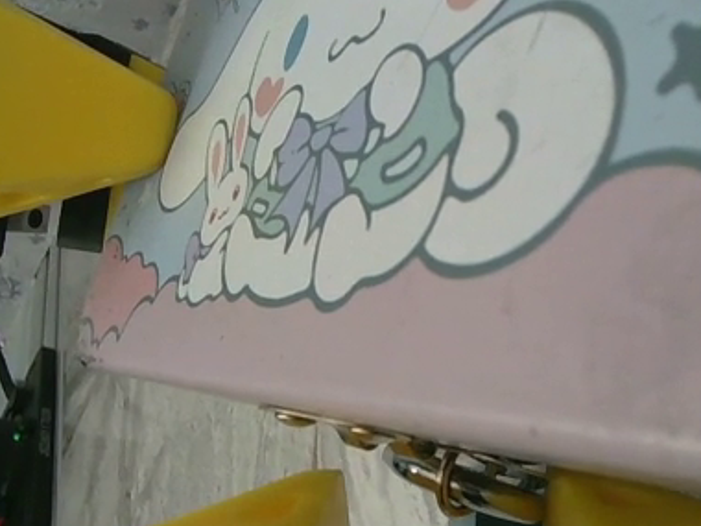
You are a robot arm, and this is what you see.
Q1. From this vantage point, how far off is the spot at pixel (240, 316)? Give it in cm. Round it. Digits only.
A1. 9

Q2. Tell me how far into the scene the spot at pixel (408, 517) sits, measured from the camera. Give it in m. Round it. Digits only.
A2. 0.16

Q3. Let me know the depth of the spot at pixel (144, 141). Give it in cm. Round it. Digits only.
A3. 14

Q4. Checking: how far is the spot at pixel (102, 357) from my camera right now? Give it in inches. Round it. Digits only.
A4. 5

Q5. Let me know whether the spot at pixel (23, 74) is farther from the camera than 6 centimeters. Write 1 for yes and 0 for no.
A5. 1

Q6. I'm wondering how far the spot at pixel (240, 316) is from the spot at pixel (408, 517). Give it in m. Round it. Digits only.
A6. 0.10

